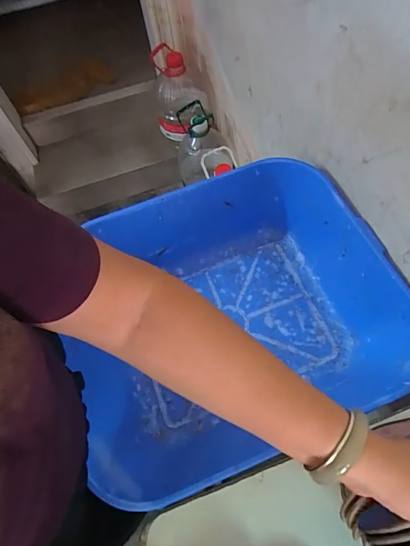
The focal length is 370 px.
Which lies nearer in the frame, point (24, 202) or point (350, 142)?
point (24, 202)

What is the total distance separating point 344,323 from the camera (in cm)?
74.7

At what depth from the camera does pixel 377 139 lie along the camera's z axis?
56.1cm

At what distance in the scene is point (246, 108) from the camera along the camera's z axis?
1.15 meters

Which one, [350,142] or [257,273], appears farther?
[257,273]

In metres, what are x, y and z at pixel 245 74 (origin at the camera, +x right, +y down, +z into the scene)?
(0.118, -0.585, 1.040)

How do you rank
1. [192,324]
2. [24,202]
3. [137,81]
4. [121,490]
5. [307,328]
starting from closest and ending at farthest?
[24,202], [192,324], [121,490], [307,328], [137,81]

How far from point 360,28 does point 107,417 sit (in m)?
0.74

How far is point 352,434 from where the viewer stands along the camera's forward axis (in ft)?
1.01

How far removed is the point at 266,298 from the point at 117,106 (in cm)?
128.7

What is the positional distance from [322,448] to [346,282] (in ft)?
1.58

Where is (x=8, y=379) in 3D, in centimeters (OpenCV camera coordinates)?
(-12.1, 6.5, 23.9)

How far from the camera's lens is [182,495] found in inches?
20.45

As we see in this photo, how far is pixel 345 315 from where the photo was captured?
0.74m

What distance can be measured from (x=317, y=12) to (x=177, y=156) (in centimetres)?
102.7

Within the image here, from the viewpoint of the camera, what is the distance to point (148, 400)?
29.23 inches

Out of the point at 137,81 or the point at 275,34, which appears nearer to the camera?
the point at 275,34

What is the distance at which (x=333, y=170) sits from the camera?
0.73m

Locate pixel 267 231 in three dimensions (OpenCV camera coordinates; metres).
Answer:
(0.151, -0.100, 0.873)

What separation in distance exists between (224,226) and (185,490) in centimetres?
52.8

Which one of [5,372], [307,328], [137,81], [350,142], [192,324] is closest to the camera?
[5,372]

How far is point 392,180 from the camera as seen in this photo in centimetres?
56.8

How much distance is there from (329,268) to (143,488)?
52.2 cm
